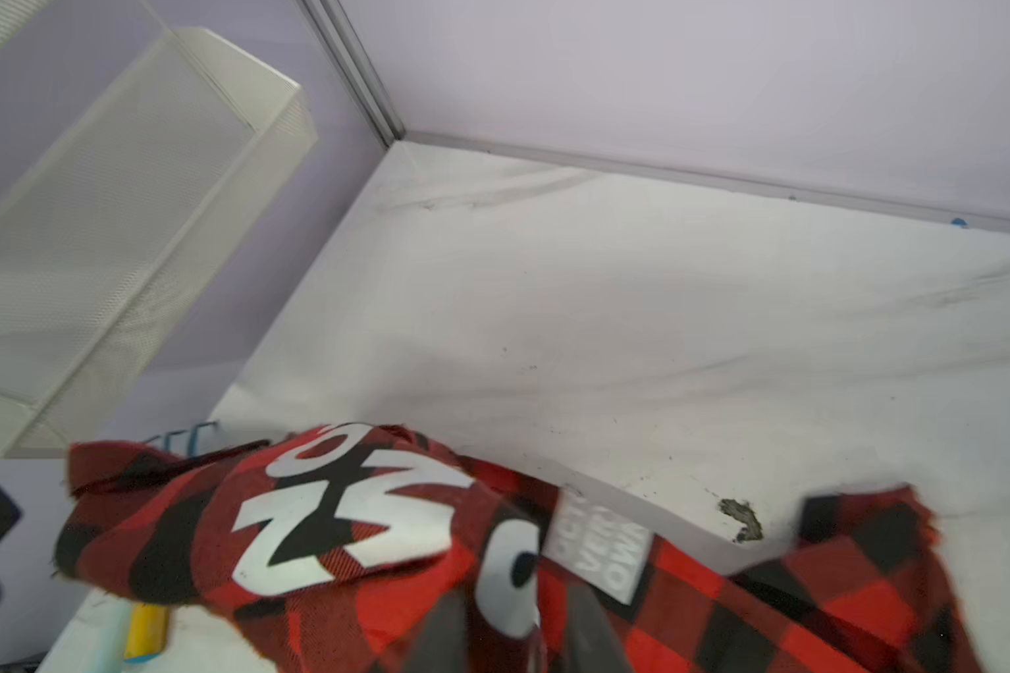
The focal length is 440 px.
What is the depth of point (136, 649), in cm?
37.9
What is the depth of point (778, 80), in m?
0.359
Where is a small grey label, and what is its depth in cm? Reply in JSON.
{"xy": [602, 550], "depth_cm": 28.9}
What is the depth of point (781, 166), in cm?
41.8
